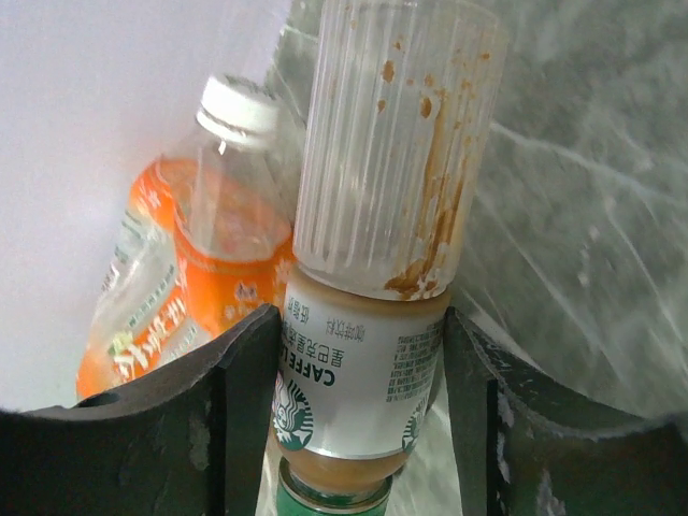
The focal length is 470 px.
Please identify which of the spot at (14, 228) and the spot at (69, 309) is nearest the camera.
Should be the spot at (14, 228).
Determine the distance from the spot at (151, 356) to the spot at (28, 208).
Roughly 9.0cm in a straight line.
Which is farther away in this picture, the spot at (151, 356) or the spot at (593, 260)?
The spot at (151, 356) is more distant.
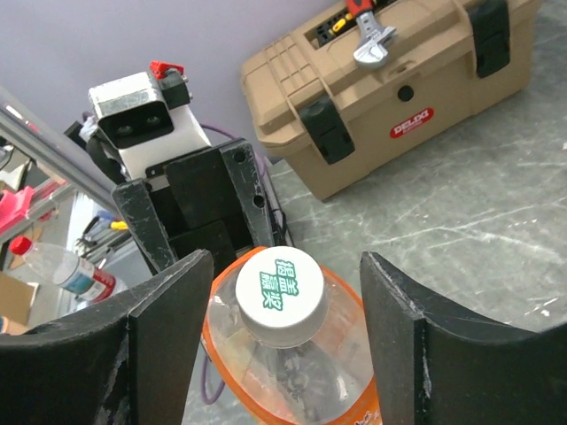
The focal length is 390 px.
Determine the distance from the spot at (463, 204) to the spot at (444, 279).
Roughly 12.4cm in a straight line.
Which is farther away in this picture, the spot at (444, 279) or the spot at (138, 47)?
The spot at (138, 47) is more distant.
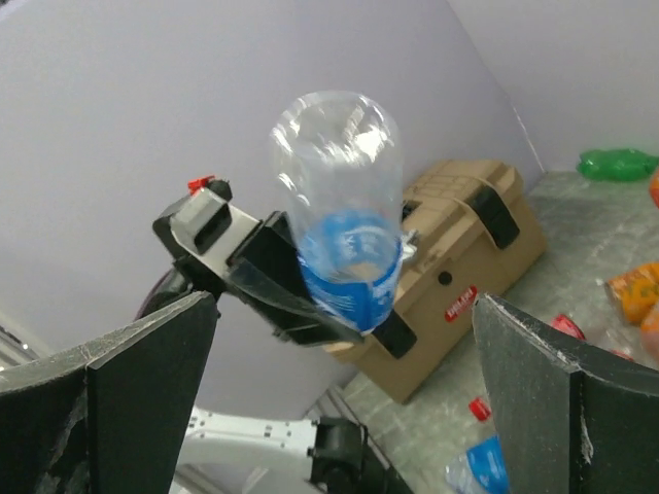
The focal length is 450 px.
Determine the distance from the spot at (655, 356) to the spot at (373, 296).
Roughly 43.3cm in a straight line.
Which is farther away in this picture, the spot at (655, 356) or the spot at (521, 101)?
The spot at (521, 101) is more distant.
